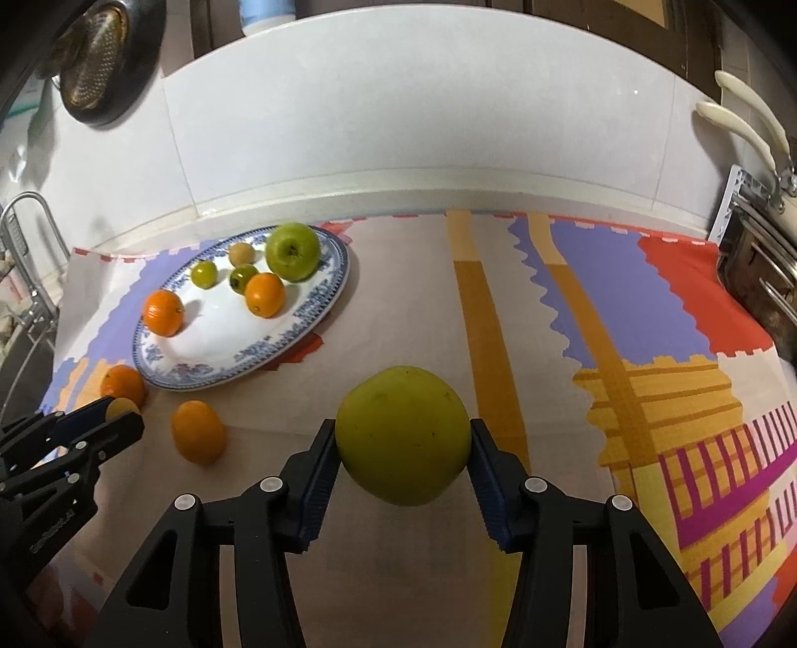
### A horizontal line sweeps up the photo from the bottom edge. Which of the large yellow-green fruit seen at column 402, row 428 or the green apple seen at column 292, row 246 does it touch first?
the large yellow-green fruit

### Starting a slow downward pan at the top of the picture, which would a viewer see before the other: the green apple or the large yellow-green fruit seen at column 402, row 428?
the green apple

